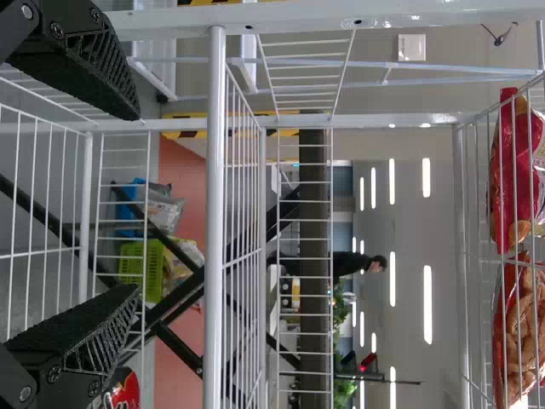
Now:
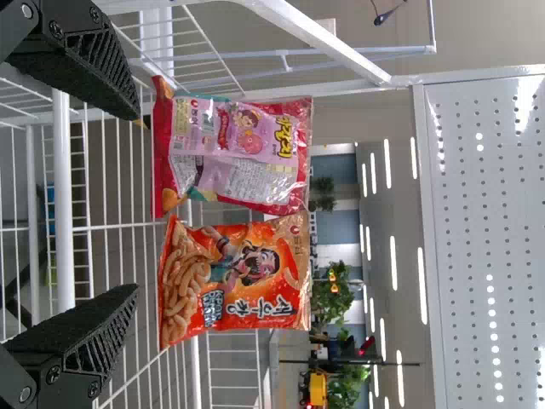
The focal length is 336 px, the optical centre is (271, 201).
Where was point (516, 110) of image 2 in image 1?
hidden
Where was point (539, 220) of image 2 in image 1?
hidden
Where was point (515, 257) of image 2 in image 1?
hidden
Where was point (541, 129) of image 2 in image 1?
hidden
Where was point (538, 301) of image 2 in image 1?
hidden
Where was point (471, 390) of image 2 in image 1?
out of view
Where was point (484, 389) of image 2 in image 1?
out of view
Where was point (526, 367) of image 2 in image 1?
out of view
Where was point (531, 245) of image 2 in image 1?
hidden
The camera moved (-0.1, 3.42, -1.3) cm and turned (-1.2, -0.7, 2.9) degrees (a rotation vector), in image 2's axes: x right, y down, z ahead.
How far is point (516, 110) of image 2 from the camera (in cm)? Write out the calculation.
Same point in image 1: hidden, so can't triangulate
Estimated depth ≈ 45.2 cm
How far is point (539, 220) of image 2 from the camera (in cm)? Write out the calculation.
Same point in image 1: hidden, so can't triangulate
Estimated depth ≈ 44.4 cm
